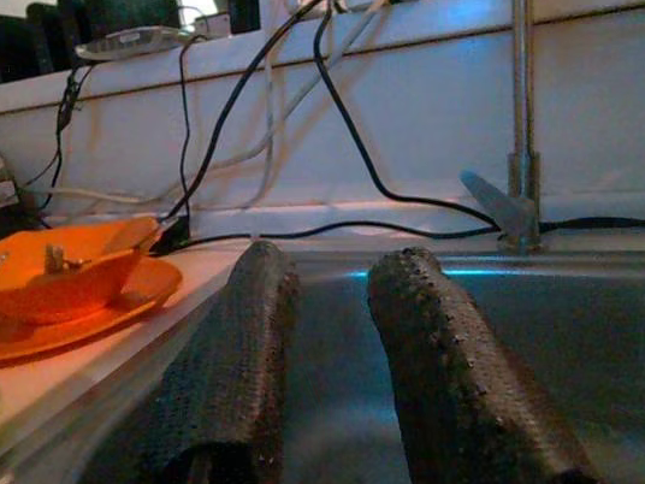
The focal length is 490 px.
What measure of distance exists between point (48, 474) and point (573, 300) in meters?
0.38

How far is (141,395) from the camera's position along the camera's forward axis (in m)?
0.30

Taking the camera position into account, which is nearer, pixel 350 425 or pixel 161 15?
pixel 350 425

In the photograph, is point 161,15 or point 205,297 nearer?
point 205,297

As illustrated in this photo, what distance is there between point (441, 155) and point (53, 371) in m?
0.38

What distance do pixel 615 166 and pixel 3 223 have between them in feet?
2.42

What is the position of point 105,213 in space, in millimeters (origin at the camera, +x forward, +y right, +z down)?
(647, -298, -39)

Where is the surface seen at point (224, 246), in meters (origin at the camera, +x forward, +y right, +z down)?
(0.558, -0.115, 0.005)

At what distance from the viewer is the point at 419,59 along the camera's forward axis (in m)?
0.45

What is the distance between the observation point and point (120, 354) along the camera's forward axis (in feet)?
1.15

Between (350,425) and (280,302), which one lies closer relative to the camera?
(280,302)

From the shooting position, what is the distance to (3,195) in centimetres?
65.0

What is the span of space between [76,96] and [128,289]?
273mm

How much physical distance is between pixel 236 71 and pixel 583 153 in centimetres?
35.2

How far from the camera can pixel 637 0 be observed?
0.38 metres

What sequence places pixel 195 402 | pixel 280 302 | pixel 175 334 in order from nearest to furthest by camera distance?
pixel 195 402 → pixel 280 302 → pixel 175 334

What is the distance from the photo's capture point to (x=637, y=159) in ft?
1.42

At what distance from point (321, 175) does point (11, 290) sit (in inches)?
12.40

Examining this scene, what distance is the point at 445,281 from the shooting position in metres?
0.09

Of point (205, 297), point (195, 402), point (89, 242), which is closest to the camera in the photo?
point (195, 402)

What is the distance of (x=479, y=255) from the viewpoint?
0.43 meters

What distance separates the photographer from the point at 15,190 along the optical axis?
26.21 inches

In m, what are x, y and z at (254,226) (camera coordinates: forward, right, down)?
(0.572, -0.082, -0.018)
